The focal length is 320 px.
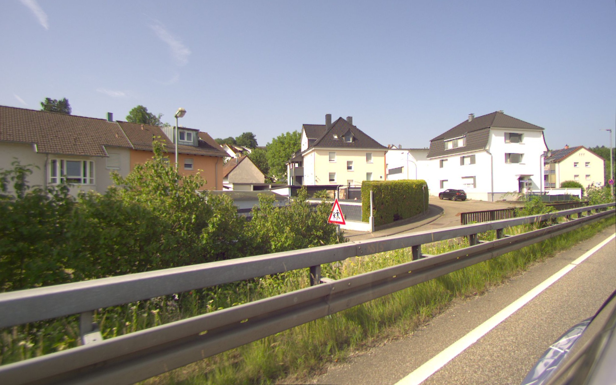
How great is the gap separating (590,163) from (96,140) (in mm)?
87581

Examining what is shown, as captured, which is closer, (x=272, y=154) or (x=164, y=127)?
(x=164, y=127)

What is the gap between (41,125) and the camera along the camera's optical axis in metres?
23.3

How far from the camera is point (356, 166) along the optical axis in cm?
4458

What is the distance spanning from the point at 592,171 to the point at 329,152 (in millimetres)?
61933

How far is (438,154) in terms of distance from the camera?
5248cm

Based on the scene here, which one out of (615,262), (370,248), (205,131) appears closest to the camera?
(615,262)

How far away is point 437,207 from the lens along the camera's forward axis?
33.0 metres

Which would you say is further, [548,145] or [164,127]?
[548,145]

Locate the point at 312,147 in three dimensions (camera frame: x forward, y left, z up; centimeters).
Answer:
(4341, -113, 538)

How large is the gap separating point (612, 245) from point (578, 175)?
252 feet

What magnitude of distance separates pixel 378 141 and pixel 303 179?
13217mm

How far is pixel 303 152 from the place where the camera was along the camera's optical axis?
161 ft

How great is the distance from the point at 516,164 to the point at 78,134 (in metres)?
51.2

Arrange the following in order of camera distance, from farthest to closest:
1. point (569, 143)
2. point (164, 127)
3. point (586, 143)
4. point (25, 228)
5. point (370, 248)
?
point (569, 143) > point (586, 143) > point (164, 127) > point (370, 248) > point (25, 228)

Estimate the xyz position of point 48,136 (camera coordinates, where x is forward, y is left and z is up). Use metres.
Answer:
(22.31, 17.87, 3.51)

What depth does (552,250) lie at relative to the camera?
7.55 m

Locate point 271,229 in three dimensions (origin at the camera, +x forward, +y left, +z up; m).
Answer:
(6.02, 0.61, -0.73)

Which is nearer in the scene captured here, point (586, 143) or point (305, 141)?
point (305, 141)

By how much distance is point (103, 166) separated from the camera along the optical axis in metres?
24.8

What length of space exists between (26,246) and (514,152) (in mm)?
52712

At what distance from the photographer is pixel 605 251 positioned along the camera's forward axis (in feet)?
26.3

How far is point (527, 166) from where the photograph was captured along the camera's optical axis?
45210 mm
